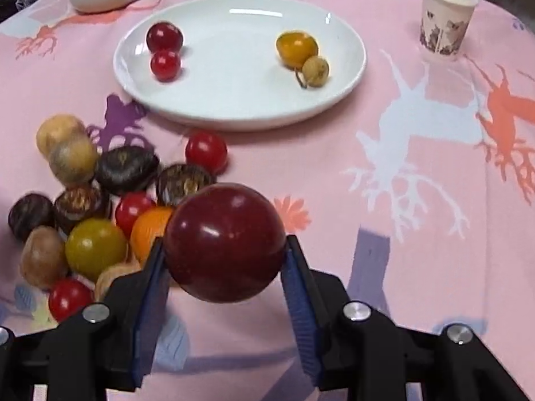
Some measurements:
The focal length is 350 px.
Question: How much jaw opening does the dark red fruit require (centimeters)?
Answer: 4 cm

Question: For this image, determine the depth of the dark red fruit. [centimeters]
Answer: 9 cm

